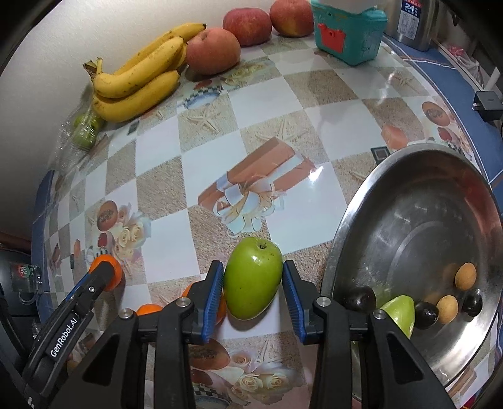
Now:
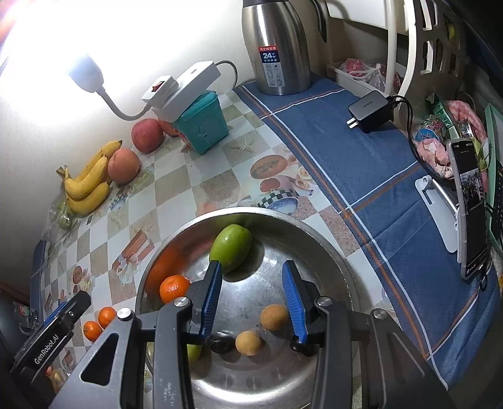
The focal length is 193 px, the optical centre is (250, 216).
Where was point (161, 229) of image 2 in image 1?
[325, 142]
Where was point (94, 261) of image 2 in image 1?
[147, 191]
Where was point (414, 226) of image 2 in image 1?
out of view
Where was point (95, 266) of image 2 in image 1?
[150, 200]
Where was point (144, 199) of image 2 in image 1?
[268, 95]
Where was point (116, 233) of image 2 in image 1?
[205, 142]
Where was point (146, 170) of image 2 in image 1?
[254, 62]
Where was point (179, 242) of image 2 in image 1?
[397, 171]
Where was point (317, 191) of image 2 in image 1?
[473, 158]
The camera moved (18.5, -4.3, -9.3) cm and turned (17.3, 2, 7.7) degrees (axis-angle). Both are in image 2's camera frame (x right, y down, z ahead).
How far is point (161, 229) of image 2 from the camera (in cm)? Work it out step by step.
Match in image 1: (325, 142)
Lens distortion: too large to triangulate
Depth ~ 26.2 cm
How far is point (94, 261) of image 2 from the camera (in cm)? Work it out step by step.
Match in image 1: (147, 191)
Lens distortion: too large to triangulate
Depth ~ 27.7 cm
